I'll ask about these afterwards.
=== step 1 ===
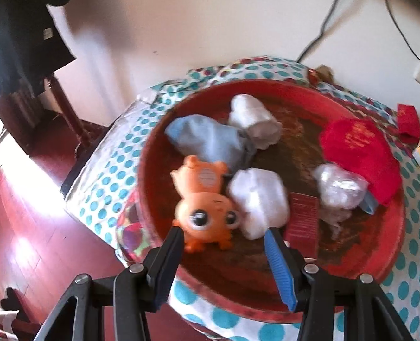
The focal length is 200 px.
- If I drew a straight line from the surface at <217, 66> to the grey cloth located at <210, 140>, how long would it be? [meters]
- 0.390 m
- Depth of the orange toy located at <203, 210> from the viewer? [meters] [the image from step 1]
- 0.148 m
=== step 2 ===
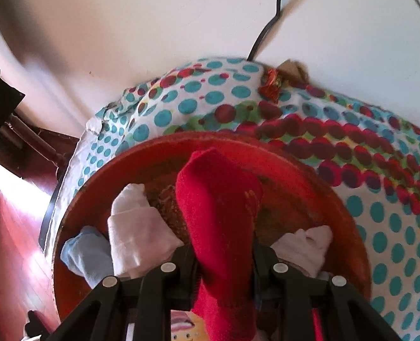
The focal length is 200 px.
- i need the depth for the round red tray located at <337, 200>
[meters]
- 0.139 m
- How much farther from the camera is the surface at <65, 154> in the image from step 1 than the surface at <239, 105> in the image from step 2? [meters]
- 0.926 m
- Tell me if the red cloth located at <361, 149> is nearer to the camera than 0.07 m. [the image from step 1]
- no
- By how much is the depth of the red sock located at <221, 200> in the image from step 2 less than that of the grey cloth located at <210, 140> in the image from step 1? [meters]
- 0.120 m
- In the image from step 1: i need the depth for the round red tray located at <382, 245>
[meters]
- 0.139 m
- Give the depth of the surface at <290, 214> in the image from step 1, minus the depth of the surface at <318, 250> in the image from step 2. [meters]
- 0.026 m
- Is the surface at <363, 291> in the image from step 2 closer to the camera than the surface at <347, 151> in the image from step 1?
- yes
